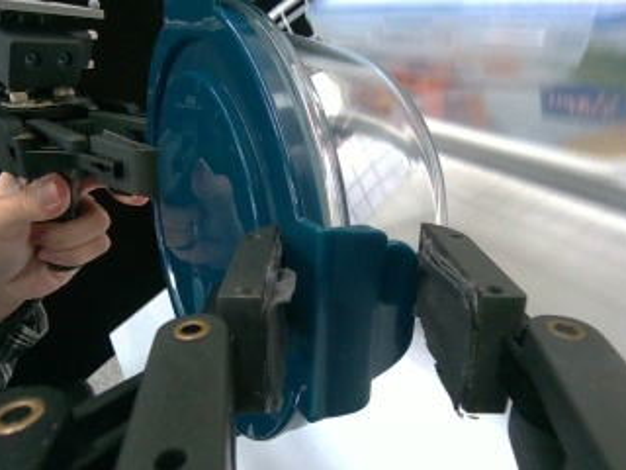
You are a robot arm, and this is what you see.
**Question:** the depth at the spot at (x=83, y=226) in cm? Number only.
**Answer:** 26.7

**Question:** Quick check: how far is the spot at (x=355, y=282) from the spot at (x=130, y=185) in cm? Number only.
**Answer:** 15.1

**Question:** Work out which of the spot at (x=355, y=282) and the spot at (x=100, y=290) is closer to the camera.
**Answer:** spot at (x=355, y=282)

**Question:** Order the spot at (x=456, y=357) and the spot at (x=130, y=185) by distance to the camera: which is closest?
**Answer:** spot at (x=456, y=357)

